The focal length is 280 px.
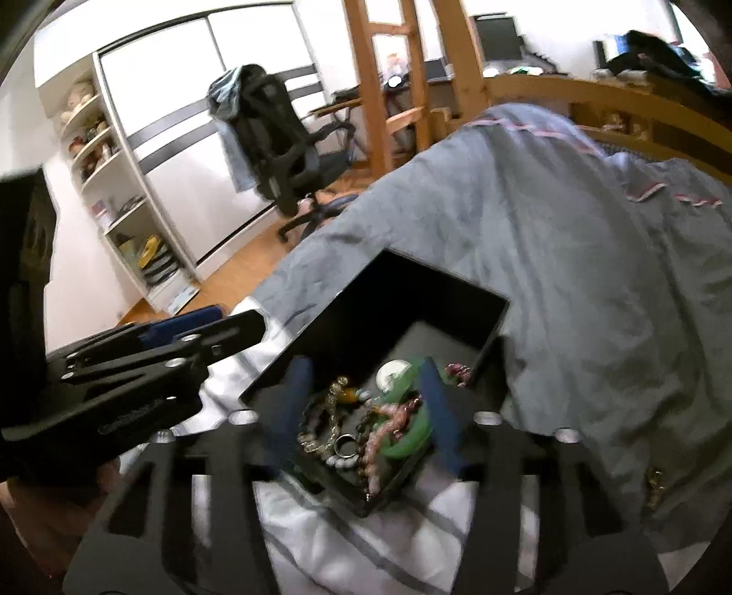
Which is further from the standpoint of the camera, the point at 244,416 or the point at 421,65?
the point at 421,65

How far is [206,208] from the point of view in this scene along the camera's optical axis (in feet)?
5.56

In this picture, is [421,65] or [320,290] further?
[421,65]

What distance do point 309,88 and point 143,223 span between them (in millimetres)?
1799

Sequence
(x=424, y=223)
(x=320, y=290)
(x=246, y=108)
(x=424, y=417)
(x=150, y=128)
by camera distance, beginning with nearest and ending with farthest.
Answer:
(x=424, y=417) → (x=320, y=290) → (x=424, y=223) → (x=246, y=108) → (x=150, y=128)

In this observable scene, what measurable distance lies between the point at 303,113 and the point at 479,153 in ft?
7.40

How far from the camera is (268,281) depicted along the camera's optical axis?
290mm

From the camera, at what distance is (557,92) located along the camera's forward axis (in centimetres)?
47.2

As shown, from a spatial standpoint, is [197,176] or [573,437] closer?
[573,437]

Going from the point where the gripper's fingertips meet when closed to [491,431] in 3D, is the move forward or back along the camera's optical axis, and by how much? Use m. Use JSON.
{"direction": "back", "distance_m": 0.059}

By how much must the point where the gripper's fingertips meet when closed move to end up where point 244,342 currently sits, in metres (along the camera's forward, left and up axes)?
(0.005, 0.063, 0.013)

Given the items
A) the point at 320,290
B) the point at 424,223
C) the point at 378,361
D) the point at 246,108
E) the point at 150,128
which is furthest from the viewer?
the point at 150,128

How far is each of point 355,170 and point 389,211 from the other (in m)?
2.27

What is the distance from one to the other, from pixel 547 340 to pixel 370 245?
0.20 metres

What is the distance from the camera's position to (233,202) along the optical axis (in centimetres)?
184.5

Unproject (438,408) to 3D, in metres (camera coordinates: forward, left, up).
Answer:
(0.091, -0.025, -0.039)

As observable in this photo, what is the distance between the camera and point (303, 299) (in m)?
0.27

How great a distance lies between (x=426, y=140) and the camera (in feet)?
2.58

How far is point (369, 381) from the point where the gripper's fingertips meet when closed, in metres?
0.11

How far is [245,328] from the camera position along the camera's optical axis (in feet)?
0.44

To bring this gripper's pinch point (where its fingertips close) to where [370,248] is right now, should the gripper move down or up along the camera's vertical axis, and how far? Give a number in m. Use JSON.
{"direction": "up", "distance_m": 0.089}

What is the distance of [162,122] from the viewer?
1225mm

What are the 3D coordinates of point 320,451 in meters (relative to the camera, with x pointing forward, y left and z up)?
(0.197, 0.036, -0.122)

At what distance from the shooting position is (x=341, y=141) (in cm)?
241.2

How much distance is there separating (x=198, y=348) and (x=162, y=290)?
210.1cm

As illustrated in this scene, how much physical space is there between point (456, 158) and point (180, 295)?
199.2cm

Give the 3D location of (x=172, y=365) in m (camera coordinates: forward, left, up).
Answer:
(0.078, 0.066, -0.023)
